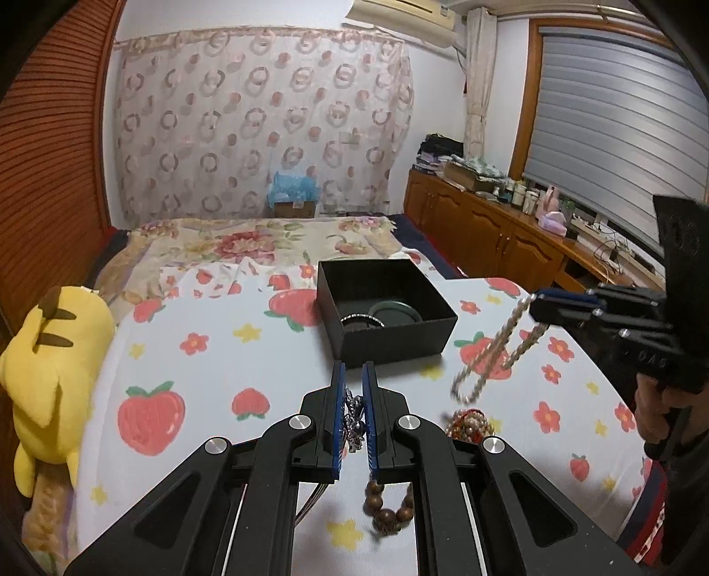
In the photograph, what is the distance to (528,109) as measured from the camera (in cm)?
129.9

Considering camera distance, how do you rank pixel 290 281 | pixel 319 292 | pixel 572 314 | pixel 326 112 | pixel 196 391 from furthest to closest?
pixel 326 112
pixel 290 281
pixel 319 292
pixel 196 391
pixel 572 314

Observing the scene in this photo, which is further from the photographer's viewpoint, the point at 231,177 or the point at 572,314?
the point at 231,177

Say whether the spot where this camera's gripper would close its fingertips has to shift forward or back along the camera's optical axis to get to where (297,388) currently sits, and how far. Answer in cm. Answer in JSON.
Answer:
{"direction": "forward", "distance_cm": 11.9}

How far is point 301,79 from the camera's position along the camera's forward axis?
1447 mm

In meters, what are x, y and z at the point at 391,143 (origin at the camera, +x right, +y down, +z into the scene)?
(0.305, -1.278, 1.928)

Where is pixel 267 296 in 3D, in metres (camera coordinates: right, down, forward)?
(-0.117, -0.006, 0.358)

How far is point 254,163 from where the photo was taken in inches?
68.03

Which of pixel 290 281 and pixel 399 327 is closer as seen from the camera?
pixel 399 327

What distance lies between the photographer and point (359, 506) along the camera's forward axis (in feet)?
0.540

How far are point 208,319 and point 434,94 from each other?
2451 millimetres

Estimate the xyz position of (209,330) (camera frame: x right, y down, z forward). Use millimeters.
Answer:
(-171, 35, 290)

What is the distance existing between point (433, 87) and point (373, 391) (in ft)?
8.298

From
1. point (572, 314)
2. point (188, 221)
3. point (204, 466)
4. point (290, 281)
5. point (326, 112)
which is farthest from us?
point (326, 112)

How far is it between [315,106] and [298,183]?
62.4 centimetres

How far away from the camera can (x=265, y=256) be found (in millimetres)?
1023

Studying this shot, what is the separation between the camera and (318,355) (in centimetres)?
28.7

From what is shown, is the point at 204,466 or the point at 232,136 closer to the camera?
the point at 204,466

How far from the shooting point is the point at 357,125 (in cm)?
177.7

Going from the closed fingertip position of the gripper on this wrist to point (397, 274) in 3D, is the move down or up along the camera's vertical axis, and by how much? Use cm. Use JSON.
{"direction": "up", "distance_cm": 7.2}

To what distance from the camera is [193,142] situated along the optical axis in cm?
144.3

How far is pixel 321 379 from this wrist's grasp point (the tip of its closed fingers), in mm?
142

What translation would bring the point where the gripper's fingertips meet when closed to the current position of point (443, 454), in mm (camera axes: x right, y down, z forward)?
(25, 7, -67)

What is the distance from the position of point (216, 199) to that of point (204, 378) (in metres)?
1.956

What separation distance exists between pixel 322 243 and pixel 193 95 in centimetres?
152.0

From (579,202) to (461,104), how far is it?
1.390 metres

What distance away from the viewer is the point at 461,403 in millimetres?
254
